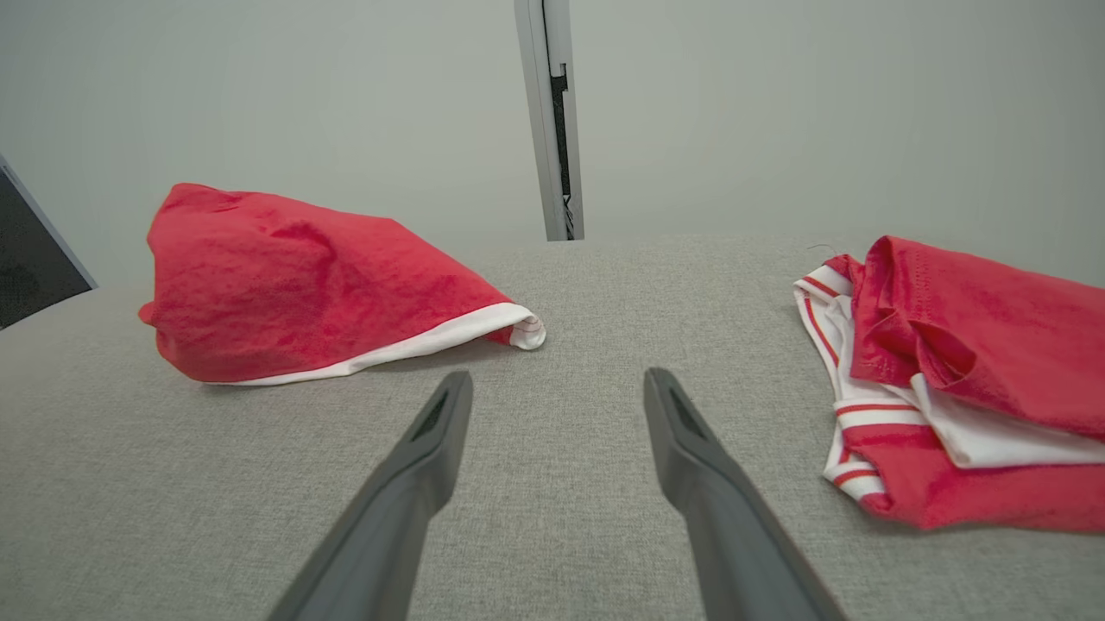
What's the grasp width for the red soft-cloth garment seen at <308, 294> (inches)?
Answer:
3.9in
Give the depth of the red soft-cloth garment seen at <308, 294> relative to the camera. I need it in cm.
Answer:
24.7cm
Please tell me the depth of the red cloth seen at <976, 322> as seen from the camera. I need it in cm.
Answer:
19.8cm
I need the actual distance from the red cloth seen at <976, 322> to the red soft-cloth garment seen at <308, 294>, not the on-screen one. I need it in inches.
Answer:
13.7in
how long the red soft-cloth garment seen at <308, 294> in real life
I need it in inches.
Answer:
8.3in
